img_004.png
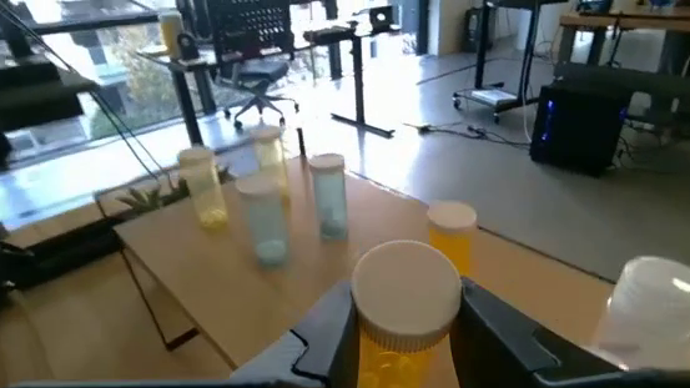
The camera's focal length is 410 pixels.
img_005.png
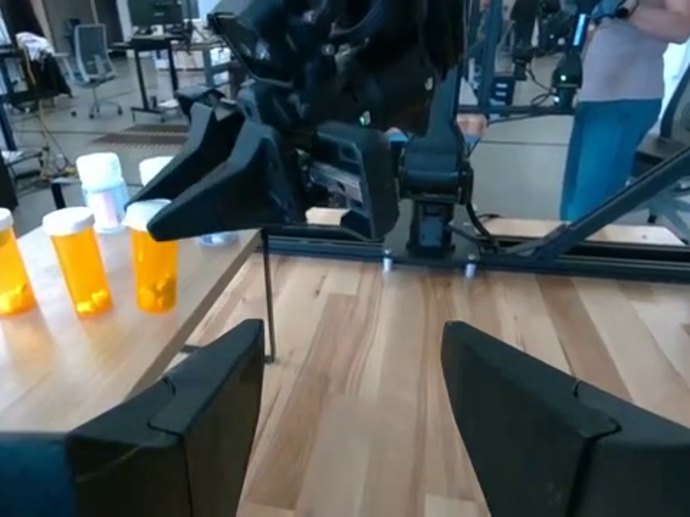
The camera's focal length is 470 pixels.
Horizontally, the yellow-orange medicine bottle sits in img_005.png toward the left.
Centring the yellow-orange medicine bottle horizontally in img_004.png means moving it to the left.
